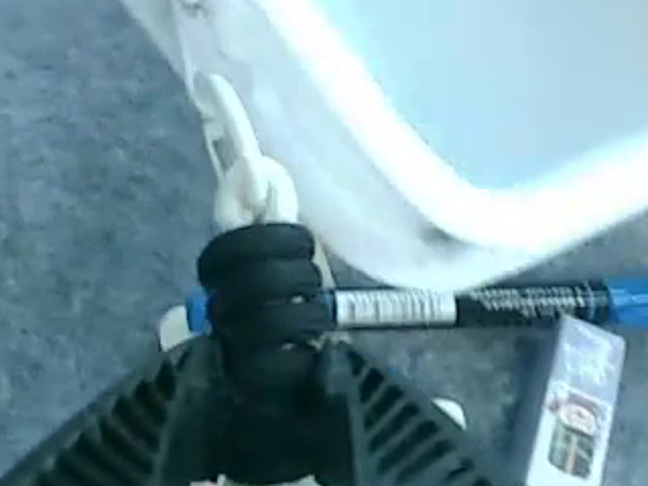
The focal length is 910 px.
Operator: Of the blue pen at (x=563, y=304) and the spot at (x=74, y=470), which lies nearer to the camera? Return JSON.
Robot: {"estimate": "spot at (x=74, y=470)"}
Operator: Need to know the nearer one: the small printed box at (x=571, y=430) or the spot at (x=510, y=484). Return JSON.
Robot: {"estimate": "spot at (x=510, y=484)"}
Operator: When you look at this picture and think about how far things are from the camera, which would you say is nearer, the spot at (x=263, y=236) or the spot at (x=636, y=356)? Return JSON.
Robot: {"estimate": "spot at (x=263, y=236)"}
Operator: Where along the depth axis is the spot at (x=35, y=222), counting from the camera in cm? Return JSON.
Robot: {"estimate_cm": 22.3}
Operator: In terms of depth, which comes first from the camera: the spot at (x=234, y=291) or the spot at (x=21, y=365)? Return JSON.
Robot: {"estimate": "spot at (x=234, y=291)"}
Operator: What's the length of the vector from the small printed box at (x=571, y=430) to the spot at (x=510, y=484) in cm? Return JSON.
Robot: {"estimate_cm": 11.4}
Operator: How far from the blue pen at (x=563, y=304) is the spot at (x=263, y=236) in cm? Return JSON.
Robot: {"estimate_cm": 12.2}
